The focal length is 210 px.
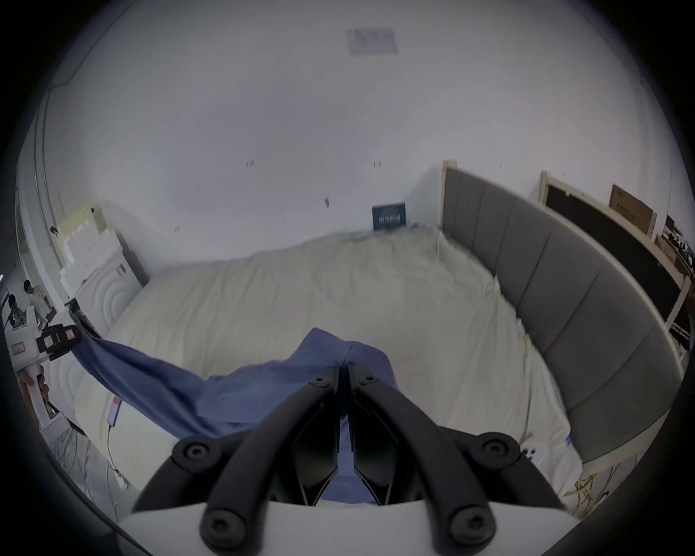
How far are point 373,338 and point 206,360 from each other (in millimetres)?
537

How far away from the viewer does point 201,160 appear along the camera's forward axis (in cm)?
78.8

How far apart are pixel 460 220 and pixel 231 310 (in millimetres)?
961

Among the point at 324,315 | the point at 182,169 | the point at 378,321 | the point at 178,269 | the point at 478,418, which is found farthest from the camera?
the point at 178,269

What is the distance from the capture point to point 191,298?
825 millimetres

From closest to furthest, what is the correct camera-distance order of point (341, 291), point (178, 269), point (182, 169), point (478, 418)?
point (478, 418), point (341, 291), point (182, 169), point (178, 269)

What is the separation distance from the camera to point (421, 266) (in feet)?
2.476

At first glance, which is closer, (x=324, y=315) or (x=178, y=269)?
(x=324, y=315)

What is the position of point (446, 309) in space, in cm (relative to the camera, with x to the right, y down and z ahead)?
(29.3, 9.1, 56.0)

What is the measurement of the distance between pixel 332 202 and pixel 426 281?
61.3cm

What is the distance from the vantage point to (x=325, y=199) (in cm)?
98.0

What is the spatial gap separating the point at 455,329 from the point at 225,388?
0.533m

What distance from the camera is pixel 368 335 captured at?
0.549 metres

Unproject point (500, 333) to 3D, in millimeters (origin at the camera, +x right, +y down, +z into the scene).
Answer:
(402, 146, 433)

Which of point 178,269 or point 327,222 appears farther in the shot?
point 178,269

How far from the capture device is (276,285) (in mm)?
820

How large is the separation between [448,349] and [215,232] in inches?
50.03

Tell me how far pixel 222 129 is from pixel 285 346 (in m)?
1.041

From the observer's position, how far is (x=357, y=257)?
894 mm

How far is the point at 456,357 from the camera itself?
1.422 ft

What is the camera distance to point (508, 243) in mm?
445

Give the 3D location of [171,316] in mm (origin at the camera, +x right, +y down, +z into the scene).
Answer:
(-836, 179, 726)
